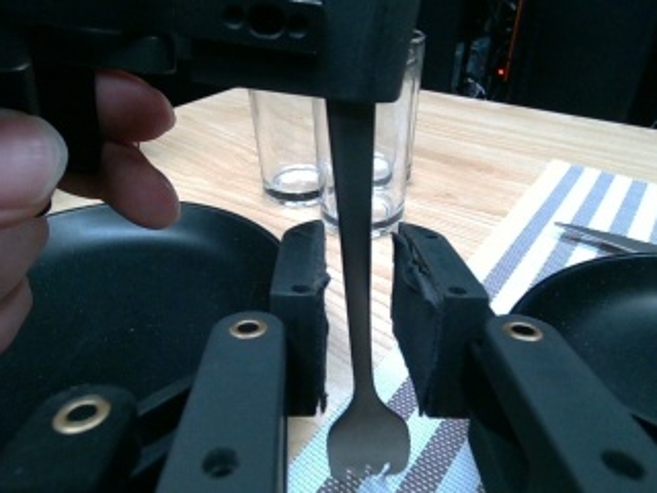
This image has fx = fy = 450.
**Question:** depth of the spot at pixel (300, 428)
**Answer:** About 7 inches

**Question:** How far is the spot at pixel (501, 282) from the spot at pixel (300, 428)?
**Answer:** About 6 inches

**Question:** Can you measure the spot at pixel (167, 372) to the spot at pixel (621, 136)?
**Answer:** About 18 inches

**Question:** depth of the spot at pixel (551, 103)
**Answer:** About 68 inches

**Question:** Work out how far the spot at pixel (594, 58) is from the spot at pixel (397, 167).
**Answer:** About 62 inches

